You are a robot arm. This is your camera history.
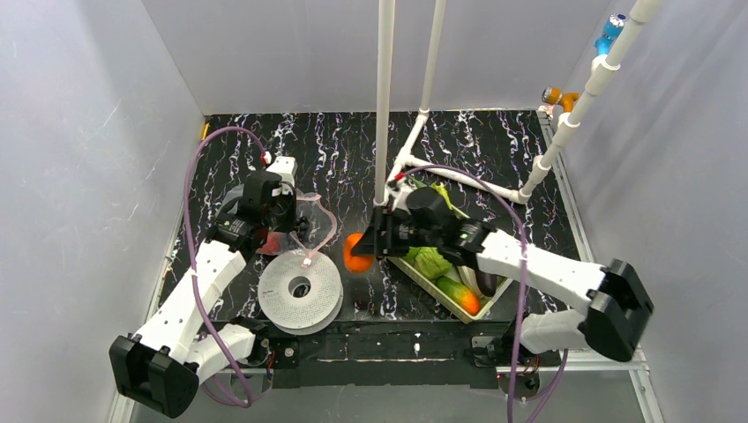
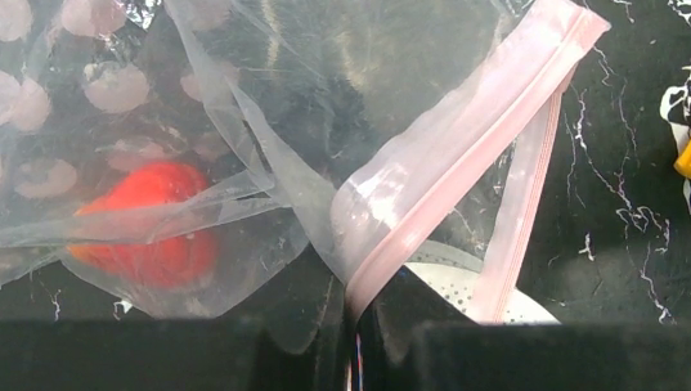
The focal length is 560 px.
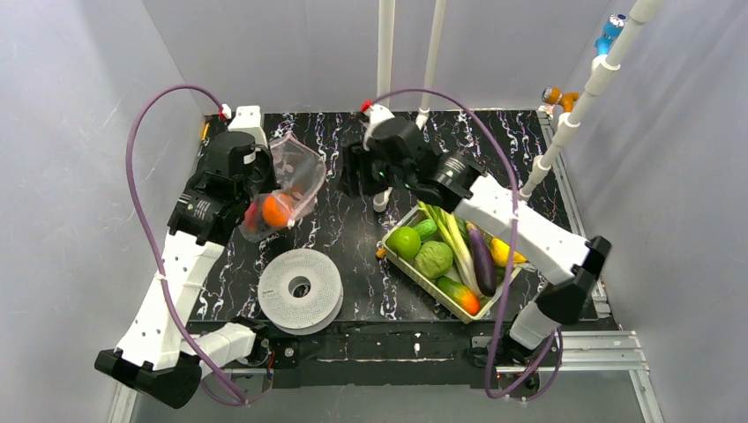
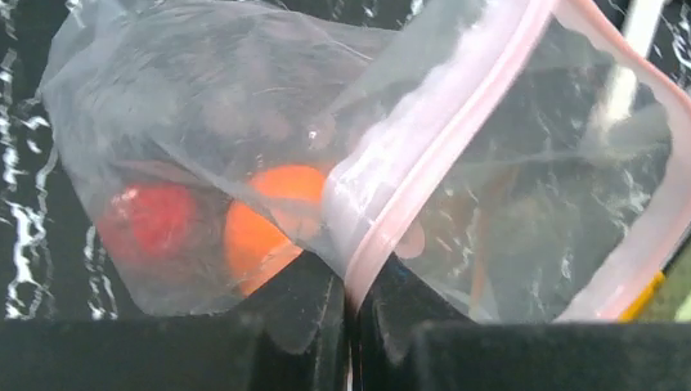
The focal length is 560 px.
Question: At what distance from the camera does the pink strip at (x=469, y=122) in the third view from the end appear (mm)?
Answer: About 105 millimeters from the camera.

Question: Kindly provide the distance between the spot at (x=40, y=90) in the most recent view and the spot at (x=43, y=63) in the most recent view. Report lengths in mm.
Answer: It comes to 24 millimeters.

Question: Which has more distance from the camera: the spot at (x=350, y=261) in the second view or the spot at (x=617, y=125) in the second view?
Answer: Farther: the spot at (x=617, y=125) in the second view

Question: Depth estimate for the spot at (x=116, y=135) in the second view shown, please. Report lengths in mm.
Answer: 291 millimeters, roughly.

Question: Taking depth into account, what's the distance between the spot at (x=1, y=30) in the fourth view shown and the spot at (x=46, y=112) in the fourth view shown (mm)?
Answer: Roughly 86 millimeters in a straight line.

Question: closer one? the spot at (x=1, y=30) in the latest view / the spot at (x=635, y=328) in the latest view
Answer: That's the spot at (x=635, y=328) in the latest view.

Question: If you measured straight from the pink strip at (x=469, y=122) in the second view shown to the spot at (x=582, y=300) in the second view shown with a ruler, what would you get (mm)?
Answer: I'd say 259 millimeters.

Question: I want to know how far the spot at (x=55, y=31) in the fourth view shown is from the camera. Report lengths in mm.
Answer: Maybe 475 millimeters.

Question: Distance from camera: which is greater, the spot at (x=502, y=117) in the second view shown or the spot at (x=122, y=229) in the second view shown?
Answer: My answer is the spot at (x=122, y=229) in the second view shown.

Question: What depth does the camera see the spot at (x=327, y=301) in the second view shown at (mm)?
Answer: Around 88 millimeters.

